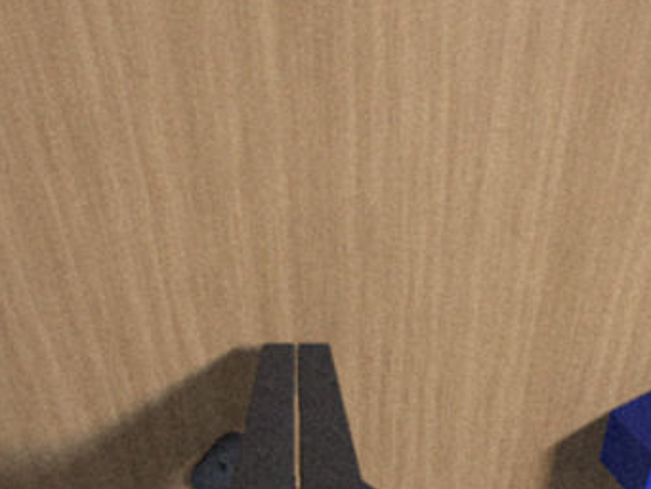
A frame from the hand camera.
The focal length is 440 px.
Range to pixel (581, 98)?
A: 0.095 metres
B: 0.067 metres
C: 0.047 metres
A: 0.095 metres
Is pixel (363, 430) more remote from the camera than pixel (375, 85)?
A: No
B: Yes
B: Yes
Could you estimate how far pixel (84, 159) is from the camera?
A: 0.028 metres
B: 0.062 metres
C: 0.091 metres
D: 0.042 metres
C: 0.091 metres
Find the depth of pixel (344, 148).
A: 0.440 metres
B: 0.095 metres
C: 0.204 metres
D: 0.044 metres
B: 0.095 metres
